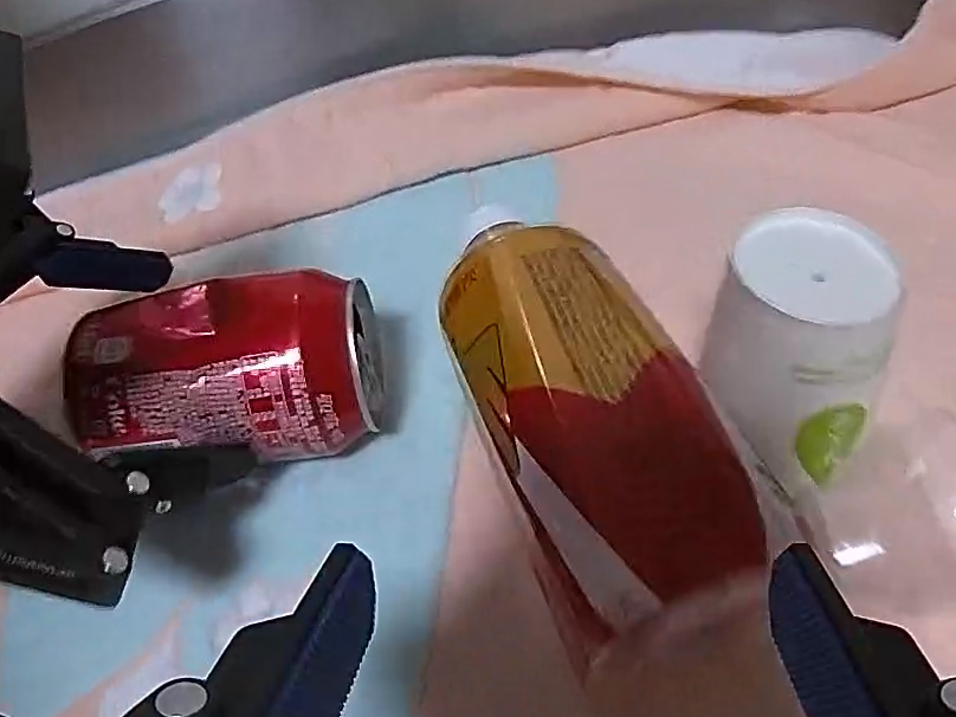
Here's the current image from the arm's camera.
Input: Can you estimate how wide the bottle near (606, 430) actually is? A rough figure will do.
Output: About 6 centimetres
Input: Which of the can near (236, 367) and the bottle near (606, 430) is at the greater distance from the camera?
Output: The can
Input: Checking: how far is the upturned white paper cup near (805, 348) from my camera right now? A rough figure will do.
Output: About 19 centimetres
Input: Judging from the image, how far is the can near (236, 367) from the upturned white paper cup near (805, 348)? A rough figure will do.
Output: About 17 centimetres
